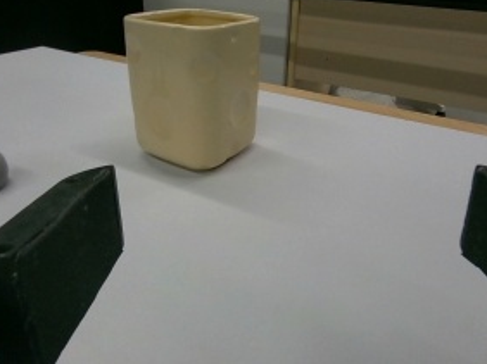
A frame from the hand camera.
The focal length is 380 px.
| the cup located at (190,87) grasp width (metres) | 0.10 |
